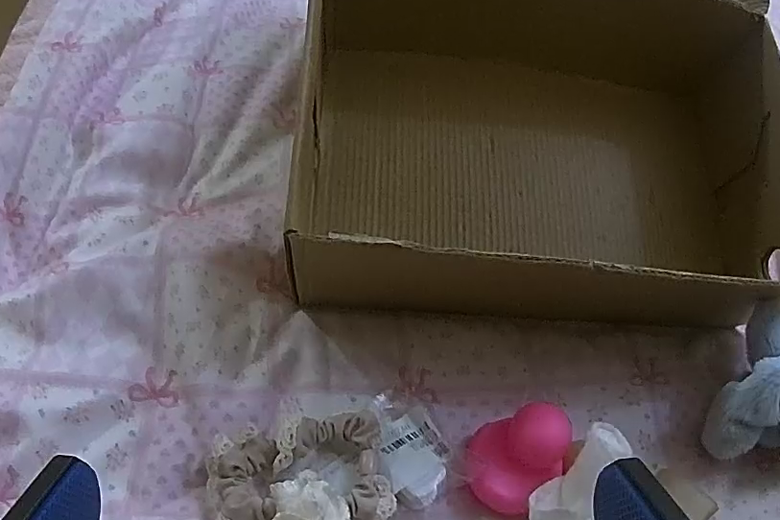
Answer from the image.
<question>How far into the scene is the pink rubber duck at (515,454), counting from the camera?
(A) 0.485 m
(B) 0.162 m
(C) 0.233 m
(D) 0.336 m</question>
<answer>C</answer>
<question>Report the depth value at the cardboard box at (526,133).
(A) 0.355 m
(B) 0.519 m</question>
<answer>A</answer>
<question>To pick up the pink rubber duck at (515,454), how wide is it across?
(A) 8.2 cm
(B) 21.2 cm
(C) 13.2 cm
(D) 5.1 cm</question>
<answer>D</answer>
